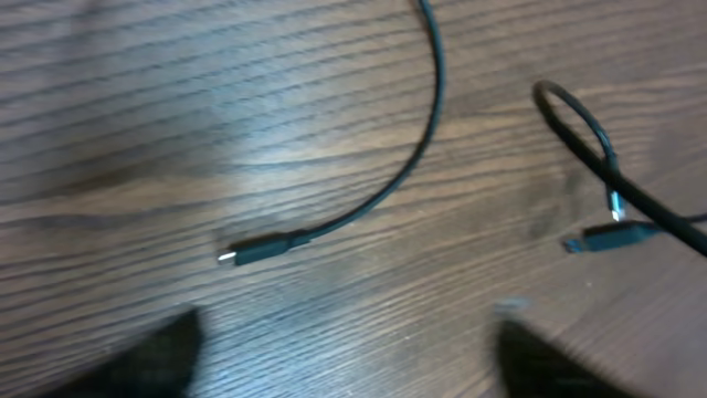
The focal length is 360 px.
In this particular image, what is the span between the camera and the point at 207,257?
0.155 meters

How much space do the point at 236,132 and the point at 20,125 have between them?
2.88 inches

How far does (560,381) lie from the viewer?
0.060 m

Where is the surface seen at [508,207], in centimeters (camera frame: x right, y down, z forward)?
(9.6, 0.5, 22.3)

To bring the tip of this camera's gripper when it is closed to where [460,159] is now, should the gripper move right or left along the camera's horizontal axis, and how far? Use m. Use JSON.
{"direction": "right", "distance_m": 0.061}

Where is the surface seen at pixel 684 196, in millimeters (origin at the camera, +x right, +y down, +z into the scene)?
(280, -3, 302)

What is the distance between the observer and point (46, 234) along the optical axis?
0.132 m

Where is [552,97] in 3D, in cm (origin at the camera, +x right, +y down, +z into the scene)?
(12.6, -6.5, 22.7)

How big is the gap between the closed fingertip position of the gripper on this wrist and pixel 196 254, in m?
0.089

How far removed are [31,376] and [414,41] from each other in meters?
0.218

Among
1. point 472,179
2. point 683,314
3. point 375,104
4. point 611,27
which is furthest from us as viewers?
point 683,314

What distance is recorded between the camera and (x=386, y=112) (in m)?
0.181

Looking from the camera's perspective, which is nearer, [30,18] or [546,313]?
[30,18]

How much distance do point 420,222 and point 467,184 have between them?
38 mm

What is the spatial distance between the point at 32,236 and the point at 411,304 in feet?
0.566

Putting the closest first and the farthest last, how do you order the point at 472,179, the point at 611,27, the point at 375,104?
the point at 375,104, the point at 472,179, the point at 611,27

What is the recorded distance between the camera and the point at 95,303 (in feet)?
0.461

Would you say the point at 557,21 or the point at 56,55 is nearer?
the point at 56,55

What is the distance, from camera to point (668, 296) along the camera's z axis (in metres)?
0.312

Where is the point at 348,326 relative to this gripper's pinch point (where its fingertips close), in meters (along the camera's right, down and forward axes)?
(-0.002, 0.033, 0.093)

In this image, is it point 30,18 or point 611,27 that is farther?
point 611,27

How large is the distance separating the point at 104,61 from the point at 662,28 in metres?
0.354

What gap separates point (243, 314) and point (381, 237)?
0.077 metres

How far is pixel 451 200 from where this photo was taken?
20.4 cm

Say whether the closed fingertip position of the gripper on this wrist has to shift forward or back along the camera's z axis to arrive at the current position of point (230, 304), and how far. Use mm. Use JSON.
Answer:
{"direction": "forward", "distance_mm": 67}

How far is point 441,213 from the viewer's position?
203mm

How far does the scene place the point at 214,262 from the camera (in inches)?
6.18
